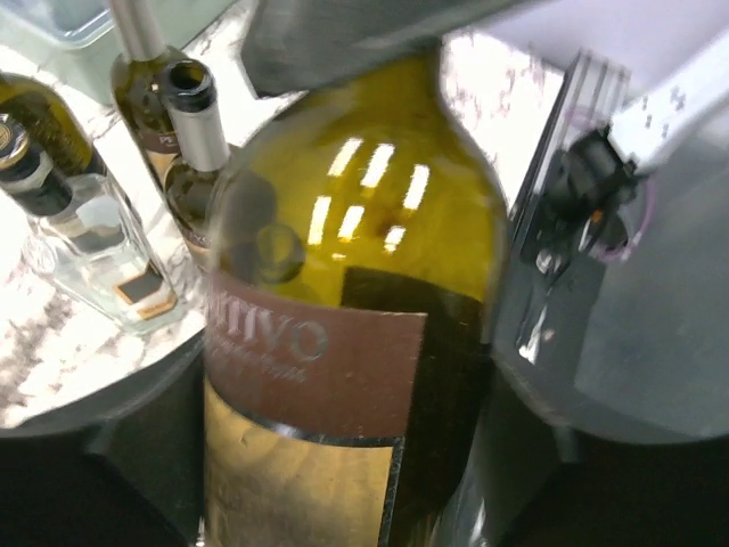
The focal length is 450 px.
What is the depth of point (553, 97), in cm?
68.8
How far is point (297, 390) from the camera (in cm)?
8.2
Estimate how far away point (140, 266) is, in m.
0.34
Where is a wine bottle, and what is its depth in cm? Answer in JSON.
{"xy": [358, 213], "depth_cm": 7.8}
